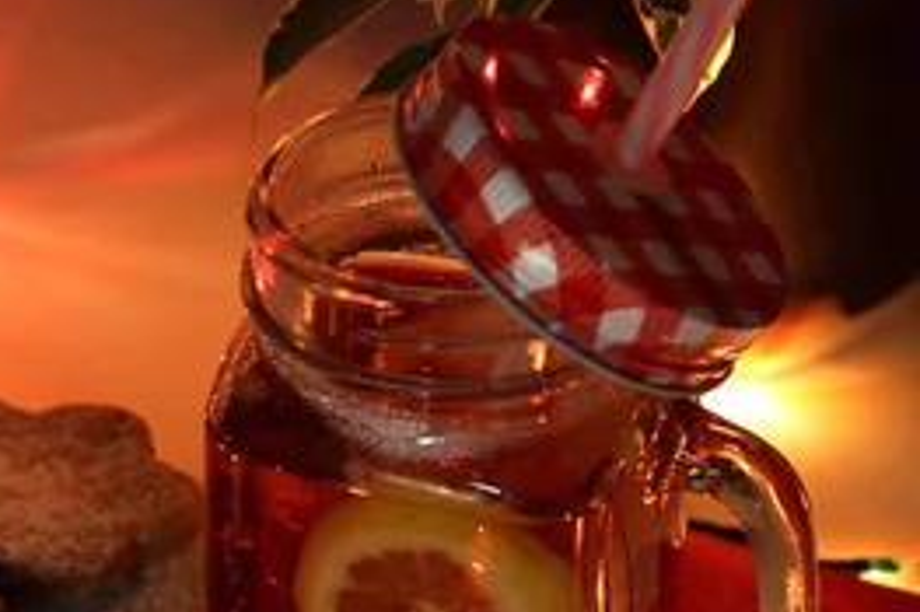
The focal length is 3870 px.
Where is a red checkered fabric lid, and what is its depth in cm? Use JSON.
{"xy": [585, 211], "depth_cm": 64.0}
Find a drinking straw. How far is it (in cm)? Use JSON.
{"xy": [711, 19], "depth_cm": 62.9}
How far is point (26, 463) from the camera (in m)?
0.896
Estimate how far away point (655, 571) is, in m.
0.764
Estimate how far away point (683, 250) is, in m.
0.650
